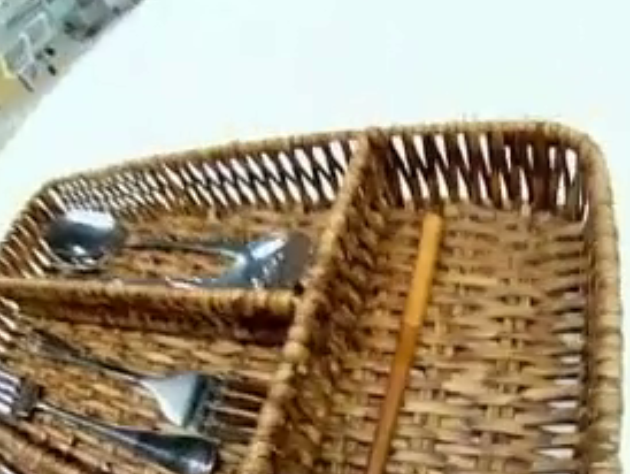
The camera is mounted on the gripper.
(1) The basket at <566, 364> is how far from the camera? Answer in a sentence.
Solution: Seen from the camera, the basket at <566, 364> lies at a depth of 6.1 inches.
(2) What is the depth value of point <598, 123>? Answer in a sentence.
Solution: Measured from the camera, point <598, 123> is 9.3 inches away.
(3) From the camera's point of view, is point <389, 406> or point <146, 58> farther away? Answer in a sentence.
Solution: Comparing how far point <146, 58> and point <389, 406> are from the camera, the farther is point <146, 58>.
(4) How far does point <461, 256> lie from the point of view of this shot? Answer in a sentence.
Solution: The photo places point <461, 256> at a depth of 8.0 inches.
